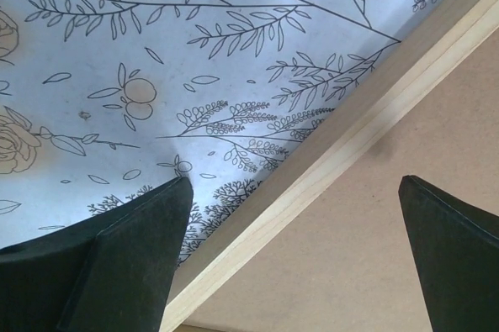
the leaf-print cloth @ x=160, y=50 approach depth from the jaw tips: 1.4 cm.
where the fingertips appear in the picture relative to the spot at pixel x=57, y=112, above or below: Below.
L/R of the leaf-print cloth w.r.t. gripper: Left.
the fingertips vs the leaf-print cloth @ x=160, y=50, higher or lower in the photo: Lower.
